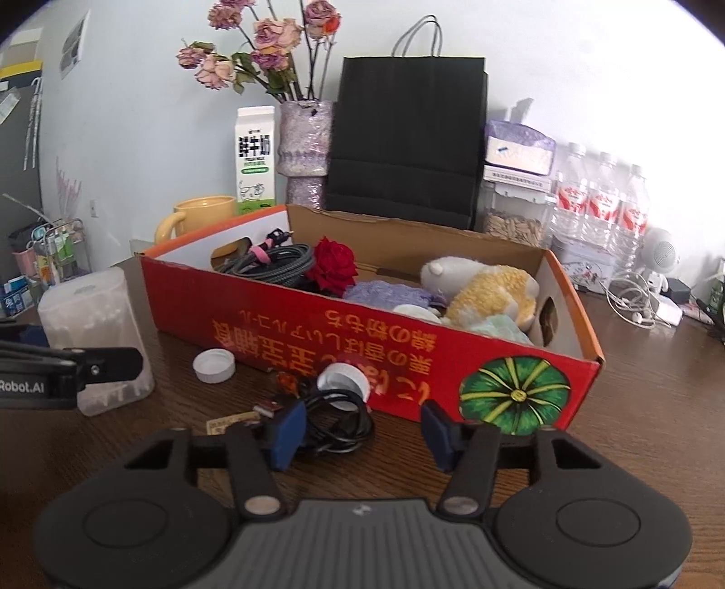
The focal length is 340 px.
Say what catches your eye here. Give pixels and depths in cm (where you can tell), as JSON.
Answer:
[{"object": "black cable", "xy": [340, 421]}, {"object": "red box", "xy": [362, 335], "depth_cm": 17.4}]

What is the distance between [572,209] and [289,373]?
1.688 ft

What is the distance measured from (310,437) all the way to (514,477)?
11.2 cm

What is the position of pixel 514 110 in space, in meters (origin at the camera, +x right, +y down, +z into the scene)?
(0.249, -0.355, 0.430)

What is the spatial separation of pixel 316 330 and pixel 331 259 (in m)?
0.127

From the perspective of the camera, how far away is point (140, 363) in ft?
0.502

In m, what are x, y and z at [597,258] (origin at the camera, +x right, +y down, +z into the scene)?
(0.350, -0.102, 0.408)

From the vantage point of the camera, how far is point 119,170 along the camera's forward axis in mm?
949

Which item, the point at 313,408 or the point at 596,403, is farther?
the point at 596,403

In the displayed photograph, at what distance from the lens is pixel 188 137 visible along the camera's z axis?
0.761m

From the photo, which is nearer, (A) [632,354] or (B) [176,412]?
(B) [176,412]

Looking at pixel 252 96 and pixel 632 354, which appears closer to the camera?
pixel 632 354

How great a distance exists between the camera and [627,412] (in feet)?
0.656

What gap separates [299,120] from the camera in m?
0.507

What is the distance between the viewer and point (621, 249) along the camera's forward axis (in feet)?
1.463

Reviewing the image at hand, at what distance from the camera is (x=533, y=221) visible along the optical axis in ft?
1.452

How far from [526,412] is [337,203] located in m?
0.503

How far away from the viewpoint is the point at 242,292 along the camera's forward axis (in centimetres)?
19.2
